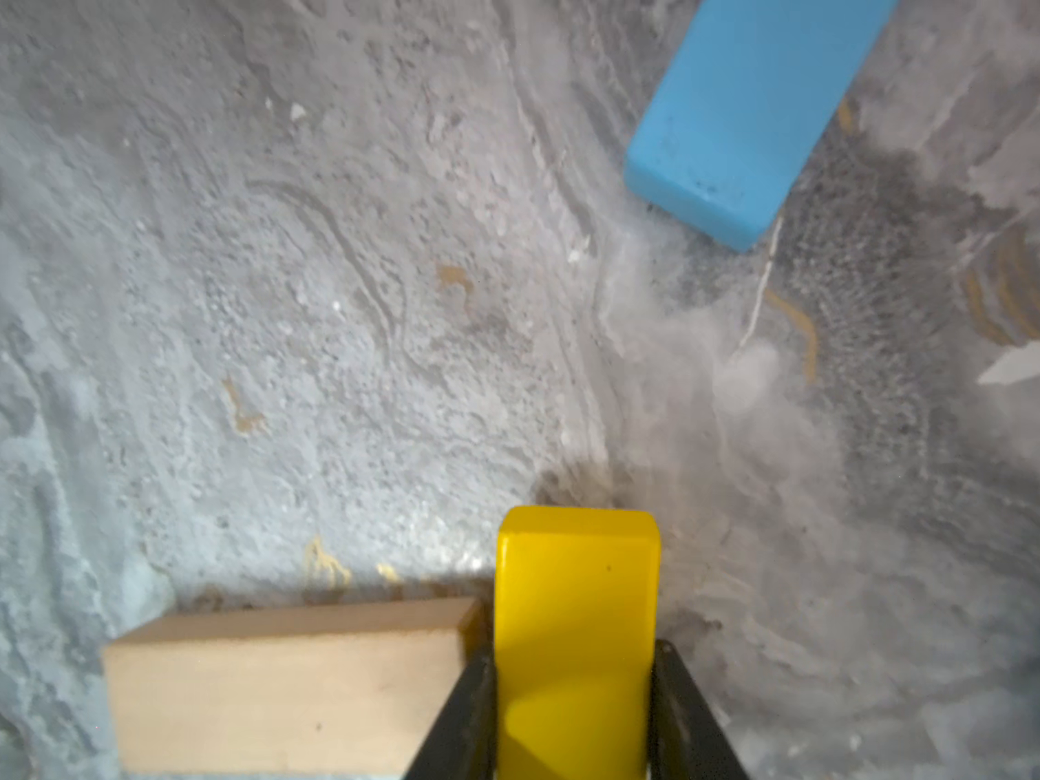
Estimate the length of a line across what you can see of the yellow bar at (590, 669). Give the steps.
Real size ≈ 2.7 cm
Opposite edges: (496, 665), (650, 672)
Size in the image = sqrt((650 - 496)^2 + (672 - 665)^2) = 154 px
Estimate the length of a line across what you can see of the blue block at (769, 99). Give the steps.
Real size ≈ 2.7 cm
Opposite edges: (679, 49), (823, 129)
Size in the image = sqrt((823 - 679)^2 + (129 - 49)^2) = 165 px
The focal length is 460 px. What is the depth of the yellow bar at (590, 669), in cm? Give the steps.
Distance from the camera = focal length * real size / size in the image = 460 * 2.7 / 154 = 8.1 cm
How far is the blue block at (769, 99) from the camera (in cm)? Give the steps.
Distance from the camera = focal length * real size / size in the image = 460 * 2.7 / 165 = 7.5 cm
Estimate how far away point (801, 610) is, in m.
0.097
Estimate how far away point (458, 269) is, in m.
0.102
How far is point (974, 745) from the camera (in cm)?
9.4
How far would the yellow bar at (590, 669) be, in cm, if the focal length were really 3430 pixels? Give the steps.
Distance from the camera = focal length * real size / size in the image = 3430 * 2.7 / 154 = 60.1 cm
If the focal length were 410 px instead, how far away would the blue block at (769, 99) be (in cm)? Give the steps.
Distance from the camera = focal length * real size / size in the image = 410 * 2.7 / 165 = 6.7 cm
